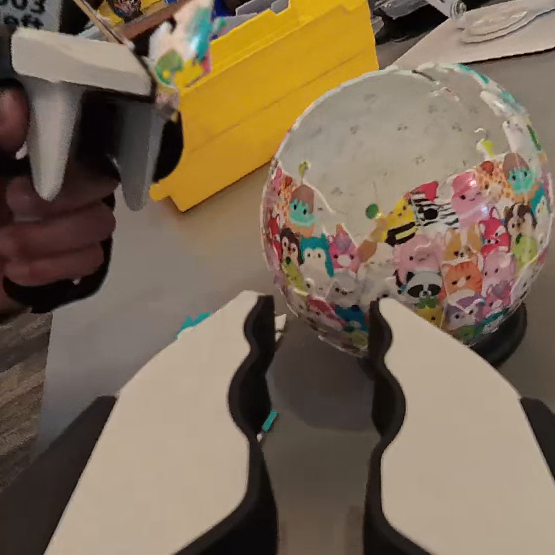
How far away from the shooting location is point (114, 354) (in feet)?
1.332

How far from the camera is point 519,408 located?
0.085m

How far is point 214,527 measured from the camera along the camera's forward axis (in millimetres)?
66

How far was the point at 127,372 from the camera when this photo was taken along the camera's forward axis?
1.241 feet

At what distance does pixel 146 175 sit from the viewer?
0.769 feet

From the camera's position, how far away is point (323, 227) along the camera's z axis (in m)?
0.194

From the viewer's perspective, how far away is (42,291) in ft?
0.932

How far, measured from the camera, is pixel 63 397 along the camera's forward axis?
38.8cm

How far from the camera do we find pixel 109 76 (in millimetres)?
193
